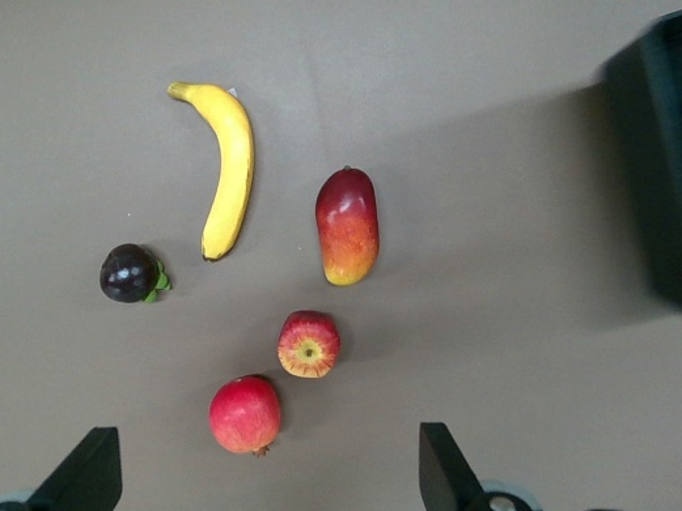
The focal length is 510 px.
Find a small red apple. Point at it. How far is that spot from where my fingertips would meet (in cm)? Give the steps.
Where the fingertips would meet: pixel (273, 436), depth ≈ 16.4 cm
Small red apple: pixel (308, 343), depth ≈ 51.6 cm
Ahead = object depth - fingertip depth = 51.6 - 16.4 = 35.2 cm
Right of the fingertips ≈ 1.3 cm
Down from the fingertips ≈ 3.8 cm
Distance = √(ahead² + right² + down²) = √(35.2² + 1.3² + 3.8²) = 35.4 cm
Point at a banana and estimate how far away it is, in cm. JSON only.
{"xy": [217, 107], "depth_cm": 51.8}
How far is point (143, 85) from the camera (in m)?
0.545
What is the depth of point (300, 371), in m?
0.523
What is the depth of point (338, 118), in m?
0.545
